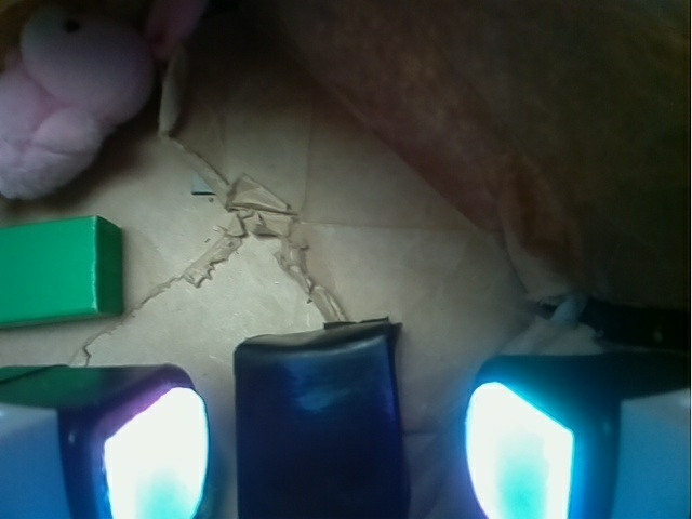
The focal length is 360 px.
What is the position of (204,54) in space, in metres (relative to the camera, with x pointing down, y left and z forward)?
(-0.077, 0.046, 0.127)

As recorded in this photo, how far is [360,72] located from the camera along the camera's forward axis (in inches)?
4.50

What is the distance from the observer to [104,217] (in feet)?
0.353

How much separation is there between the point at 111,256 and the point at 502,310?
12.4 centimetres

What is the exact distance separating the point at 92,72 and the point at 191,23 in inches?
1.27

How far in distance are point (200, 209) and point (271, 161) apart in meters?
0.029

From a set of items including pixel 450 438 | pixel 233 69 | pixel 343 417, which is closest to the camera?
pixel 343 417

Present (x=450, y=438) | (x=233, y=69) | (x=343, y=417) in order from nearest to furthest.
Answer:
(x=343, y=417)
(x=450, y=438)
(x=233, y=69)

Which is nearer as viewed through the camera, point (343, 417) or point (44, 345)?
point (343, 417)

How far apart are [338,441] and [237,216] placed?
7.4cm

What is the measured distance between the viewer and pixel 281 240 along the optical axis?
4.56 inches

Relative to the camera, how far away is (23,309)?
98 mm

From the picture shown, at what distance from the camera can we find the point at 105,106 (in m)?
0.101

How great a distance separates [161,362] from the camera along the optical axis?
0.356ft

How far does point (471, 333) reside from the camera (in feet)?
0.360

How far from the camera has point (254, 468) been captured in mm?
81

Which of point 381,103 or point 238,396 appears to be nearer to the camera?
point 238,396

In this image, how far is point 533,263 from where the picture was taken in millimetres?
99

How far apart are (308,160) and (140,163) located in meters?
0.058

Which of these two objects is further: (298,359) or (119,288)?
(119,288)

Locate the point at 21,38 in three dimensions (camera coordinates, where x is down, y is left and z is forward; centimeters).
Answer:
(-6.7, 9.2, 9.2)

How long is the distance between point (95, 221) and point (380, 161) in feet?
0.301

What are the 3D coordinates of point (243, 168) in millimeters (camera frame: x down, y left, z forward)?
(-33, 29, 120)
